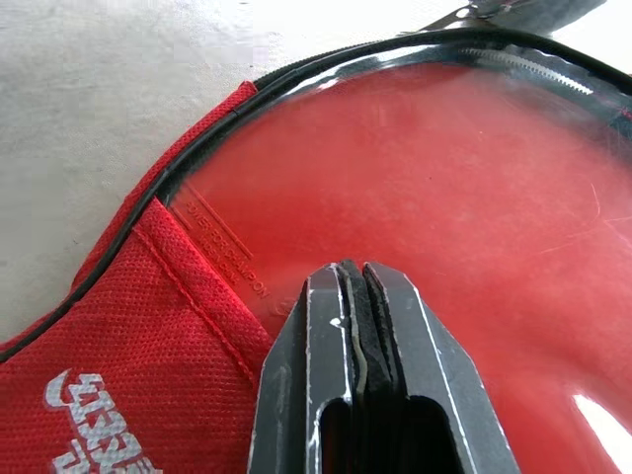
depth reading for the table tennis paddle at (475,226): 0.113 m
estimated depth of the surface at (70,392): 0.090 m
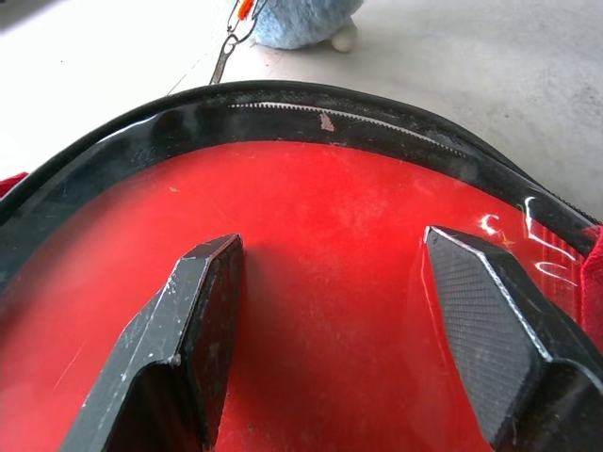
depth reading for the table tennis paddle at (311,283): 0.106 m
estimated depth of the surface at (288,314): 0.101 m
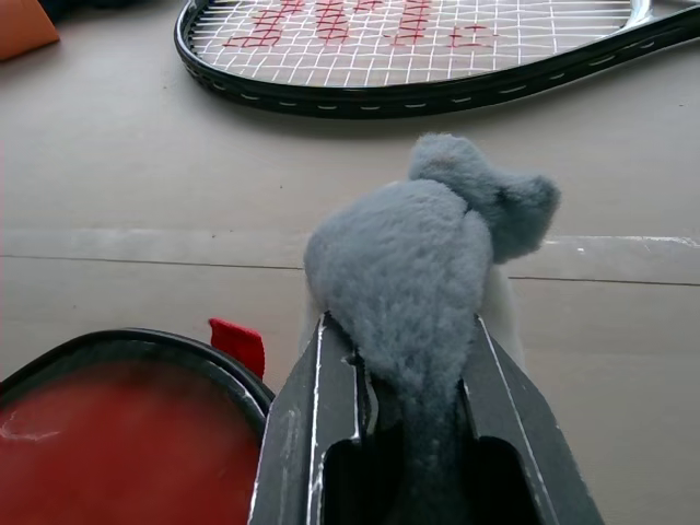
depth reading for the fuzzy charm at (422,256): 0.075 m
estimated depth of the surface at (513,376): 0.064 m
